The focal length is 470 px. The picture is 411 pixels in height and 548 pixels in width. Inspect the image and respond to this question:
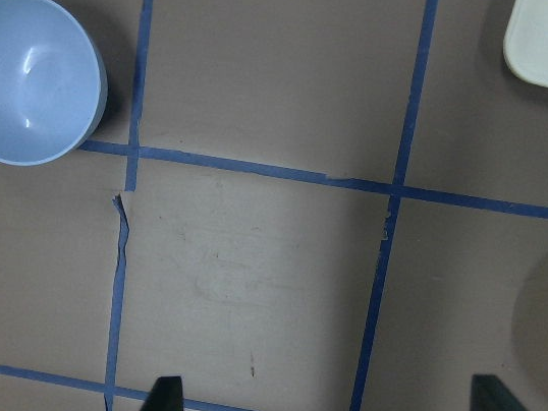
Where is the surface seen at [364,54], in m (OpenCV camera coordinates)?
(0.077, -0.129, 0.404)

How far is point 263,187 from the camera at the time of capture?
0.427 metres

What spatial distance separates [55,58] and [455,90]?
0.347 m

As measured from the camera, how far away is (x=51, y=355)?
46.7cm

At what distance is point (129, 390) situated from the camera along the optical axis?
1.526 feet

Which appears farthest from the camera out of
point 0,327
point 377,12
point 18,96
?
point 0,327

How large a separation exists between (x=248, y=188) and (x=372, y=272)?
137mm

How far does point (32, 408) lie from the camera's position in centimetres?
47.7

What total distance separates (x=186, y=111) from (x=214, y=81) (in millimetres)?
36

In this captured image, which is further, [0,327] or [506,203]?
[0,327]

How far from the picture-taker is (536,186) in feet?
1.331

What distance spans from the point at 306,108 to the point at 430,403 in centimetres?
30.0

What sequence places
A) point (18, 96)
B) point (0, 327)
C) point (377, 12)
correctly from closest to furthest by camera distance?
point (377, 12), point (18, 96), point (0, 327)

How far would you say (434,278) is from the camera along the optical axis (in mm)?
424

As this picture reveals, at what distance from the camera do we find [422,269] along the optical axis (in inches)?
16.69

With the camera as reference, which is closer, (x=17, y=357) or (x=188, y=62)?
(x=188, y=62)

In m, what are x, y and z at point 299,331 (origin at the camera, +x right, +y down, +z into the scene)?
(0.024, 0.119, 0.442)

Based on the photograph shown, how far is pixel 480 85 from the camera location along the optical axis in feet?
1.309

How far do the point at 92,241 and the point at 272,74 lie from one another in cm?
22.7

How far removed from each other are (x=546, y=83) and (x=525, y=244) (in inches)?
5.43

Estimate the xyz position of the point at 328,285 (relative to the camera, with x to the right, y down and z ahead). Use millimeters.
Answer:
(50, 74, 433)

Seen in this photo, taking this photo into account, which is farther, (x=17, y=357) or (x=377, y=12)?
(x=17, y=357)

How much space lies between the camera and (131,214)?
44.1 centimetres
